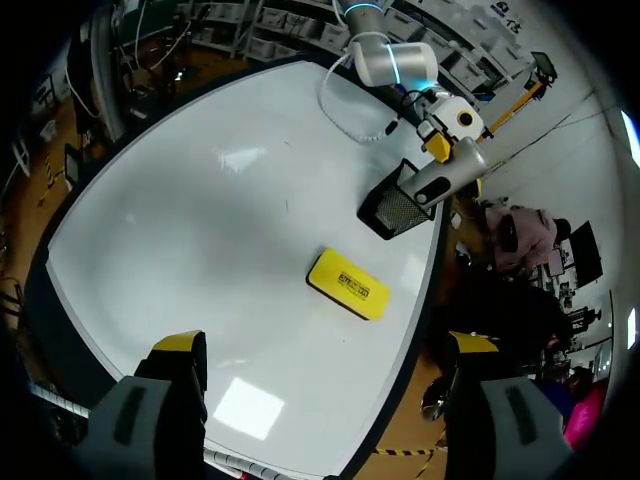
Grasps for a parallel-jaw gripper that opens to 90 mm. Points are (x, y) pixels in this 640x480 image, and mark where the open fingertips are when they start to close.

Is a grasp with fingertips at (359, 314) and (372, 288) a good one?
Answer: No

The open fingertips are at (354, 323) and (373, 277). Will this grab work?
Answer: Yes

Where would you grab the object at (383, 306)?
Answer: [[335, 315], [356, 262]]

